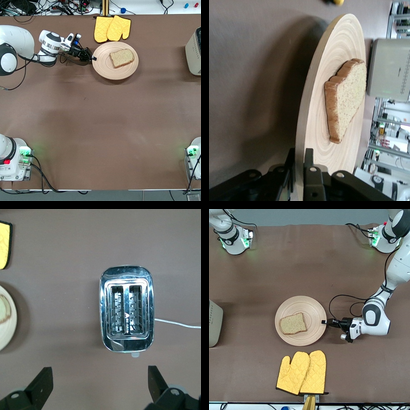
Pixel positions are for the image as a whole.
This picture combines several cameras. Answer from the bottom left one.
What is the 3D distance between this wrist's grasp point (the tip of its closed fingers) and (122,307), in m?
0.33

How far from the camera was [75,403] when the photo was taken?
0.68m

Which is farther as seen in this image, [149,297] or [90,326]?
[90,326]

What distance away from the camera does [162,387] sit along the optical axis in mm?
111

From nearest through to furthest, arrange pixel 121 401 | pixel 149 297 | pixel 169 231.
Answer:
pixel 149 297, pixel 169 231, pixel 121 401

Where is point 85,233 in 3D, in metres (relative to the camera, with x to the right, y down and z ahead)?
(-0.059, -0.297, 0.636)

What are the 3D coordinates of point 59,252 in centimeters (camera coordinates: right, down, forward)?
(-16.2, -22.4, 65.1)

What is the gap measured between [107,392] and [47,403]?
259mm

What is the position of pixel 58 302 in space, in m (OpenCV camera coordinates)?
(-0.166, -0.029, 0.662)

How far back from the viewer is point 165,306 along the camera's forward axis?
0.62m

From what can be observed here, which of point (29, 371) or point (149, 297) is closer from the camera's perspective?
point (149, 297)

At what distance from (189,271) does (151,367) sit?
57.3 cm

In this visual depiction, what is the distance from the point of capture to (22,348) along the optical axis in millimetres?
689

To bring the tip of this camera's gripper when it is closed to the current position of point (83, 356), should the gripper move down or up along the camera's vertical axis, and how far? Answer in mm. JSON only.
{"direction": "down", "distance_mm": 131}

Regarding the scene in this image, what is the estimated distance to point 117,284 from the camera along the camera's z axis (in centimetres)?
45.7

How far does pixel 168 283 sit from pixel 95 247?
31.8cm

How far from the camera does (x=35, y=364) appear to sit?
68.7 cm

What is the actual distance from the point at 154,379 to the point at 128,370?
1.852 ft

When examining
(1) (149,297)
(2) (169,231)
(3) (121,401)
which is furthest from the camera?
(3) (121,401)

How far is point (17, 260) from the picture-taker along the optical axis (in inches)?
26.47

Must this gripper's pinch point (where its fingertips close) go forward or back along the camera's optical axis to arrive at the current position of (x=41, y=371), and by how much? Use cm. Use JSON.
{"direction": "back", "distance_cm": 1.8}

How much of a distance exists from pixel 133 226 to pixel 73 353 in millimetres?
553

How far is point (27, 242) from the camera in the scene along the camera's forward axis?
66.3 cm

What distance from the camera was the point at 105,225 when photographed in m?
0.63

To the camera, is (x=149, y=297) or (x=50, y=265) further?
(x=50, y=265)

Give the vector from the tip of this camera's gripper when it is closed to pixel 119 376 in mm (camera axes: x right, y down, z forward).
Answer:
(78, 213, 488)

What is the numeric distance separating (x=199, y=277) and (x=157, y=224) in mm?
261
